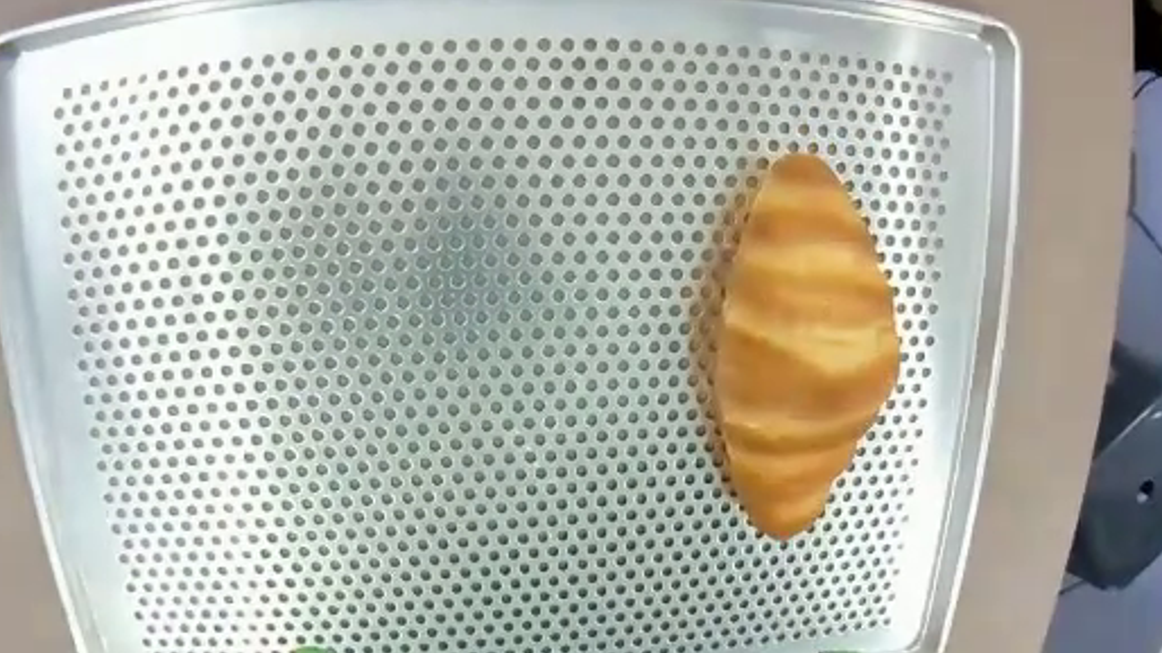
Guess how far the bread is from the lens.
=> About 27.2 cm
Ignore everything else; how wide is the bread?
=> About 6.6 cm
